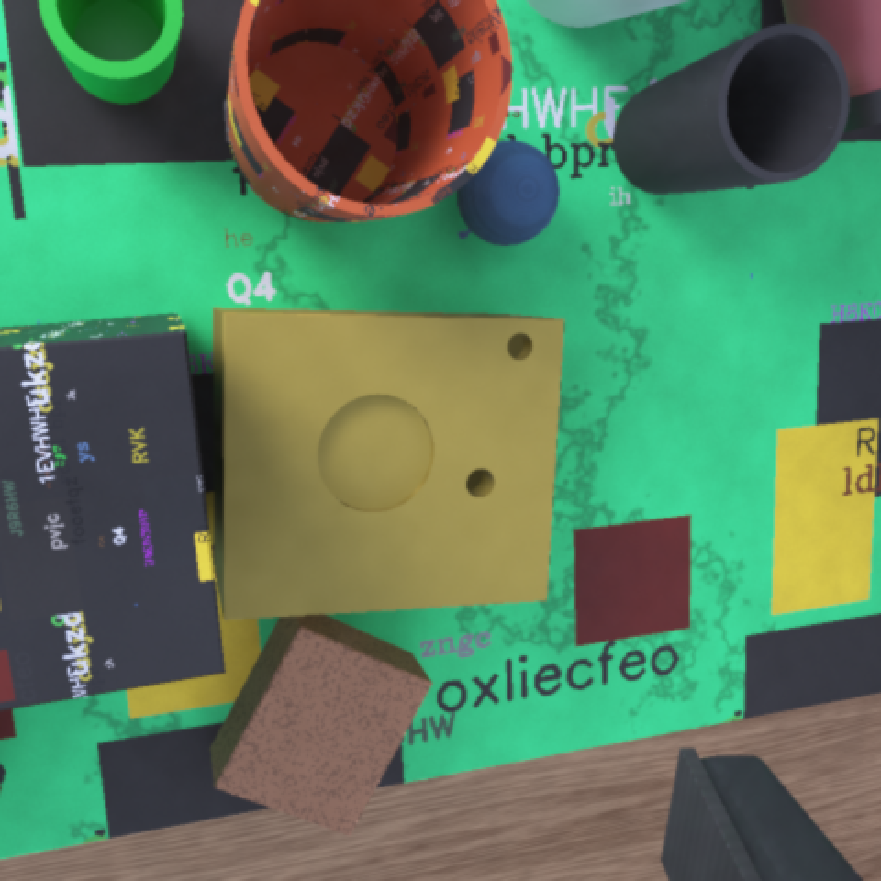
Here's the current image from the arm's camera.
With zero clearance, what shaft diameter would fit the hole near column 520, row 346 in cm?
1 cm
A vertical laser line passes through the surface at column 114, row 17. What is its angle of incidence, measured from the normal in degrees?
0°
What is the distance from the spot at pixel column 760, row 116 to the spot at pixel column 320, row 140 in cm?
17 cm
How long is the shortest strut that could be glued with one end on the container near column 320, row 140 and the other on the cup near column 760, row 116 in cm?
8 cm
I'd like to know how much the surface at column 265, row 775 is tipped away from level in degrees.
0°
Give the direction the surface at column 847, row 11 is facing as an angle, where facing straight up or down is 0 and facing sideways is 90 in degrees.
60°
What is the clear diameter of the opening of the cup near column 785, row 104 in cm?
5 cm
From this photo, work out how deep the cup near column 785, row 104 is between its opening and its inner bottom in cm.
7 cm
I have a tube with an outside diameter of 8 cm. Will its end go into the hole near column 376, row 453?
no
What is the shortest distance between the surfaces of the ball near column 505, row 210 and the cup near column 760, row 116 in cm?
4 cm
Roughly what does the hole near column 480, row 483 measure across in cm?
1 cm
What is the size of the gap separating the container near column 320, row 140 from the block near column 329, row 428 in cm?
3 cm
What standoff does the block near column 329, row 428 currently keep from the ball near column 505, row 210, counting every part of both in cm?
3 cm
